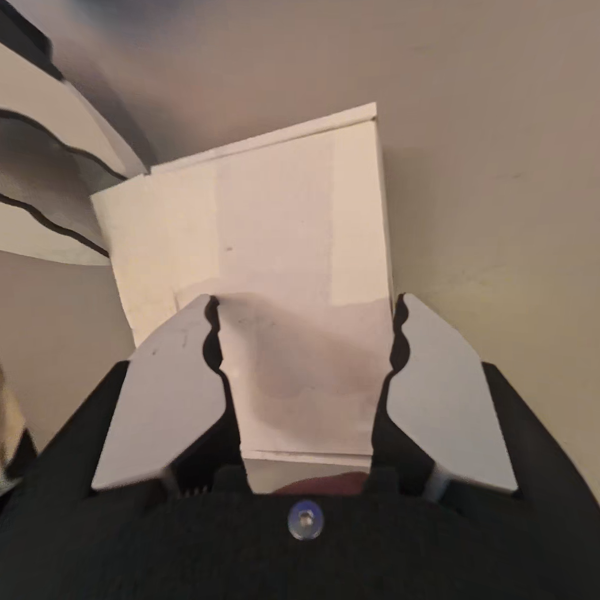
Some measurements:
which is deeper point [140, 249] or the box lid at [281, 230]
That would be point [140, 249].

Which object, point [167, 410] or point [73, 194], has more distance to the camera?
Point [73, 194] is further away.

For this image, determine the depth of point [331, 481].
Roughly 0.201 m from the viewpoint.

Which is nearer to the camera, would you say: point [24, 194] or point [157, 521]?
I'd say point [157, 521].

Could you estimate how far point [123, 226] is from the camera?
Roughly 0.160 m.

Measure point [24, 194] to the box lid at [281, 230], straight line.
It comes to 0.229 m.

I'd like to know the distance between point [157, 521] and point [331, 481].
0.186 m

